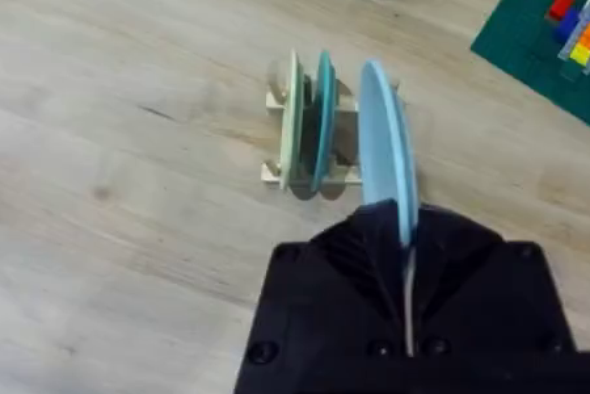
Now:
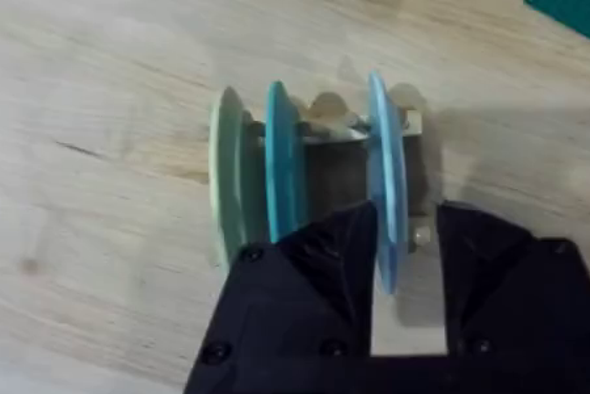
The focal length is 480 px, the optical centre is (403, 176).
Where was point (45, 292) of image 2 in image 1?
[111, 214]
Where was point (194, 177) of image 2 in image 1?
[241, 139]
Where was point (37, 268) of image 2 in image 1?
[108, 196]
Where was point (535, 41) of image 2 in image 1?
[477, 73]
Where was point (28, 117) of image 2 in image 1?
[121, 88]
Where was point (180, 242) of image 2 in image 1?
[224, 183]
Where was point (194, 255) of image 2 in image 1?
[234, 194]
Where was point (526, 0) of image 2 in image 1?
[471, 48]
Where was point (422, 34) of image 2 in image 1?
[406, 61]
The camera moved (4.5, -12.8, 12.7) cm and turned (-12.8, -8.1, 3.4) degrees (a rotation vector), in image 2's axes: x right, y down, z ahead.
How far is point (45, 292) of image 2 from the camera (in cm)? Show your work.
In image 1: (111, 214)
Lens distortion: small
With the camera's turn undone = (111, 214) rotated by (12.8, 8.1, -3.4) degrees = (196, 121)
Shift in y = 121 − 292 = -171 px
Pixels from centre = 121 − 176 = -55 px
Depth = (focal length × move down − pixels from centre × move ahead) ÷ shift = (480 × (-12.8) − (-55) × 12.7) ÷ (-171) = (-6144 − (-698.5)) ÷ (-171) = -5445.5 ÷ (-171) = 31.8 cm
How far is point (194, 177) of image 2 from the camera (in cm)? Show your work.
In image 1: (241, 139)
Lens distortion: small
With the camera's turn undone = (241, 139) rotated by (12.8, 8.1, -3.4) degrees = (304, 39)
Shift in y = 39 − 177 = -138 px
Pixels from centre = 39 − 176 = -137 px
Depth = (focal length × move down − pixels from centre × move ahead) ÷ shift = (480 × (-12.8) − (-137) × 12.7) ÷ (-138) = (-6144 − (-1739.9)) ÷ (-138) = -4404.1 ÷ (-138) = 31.9 cm
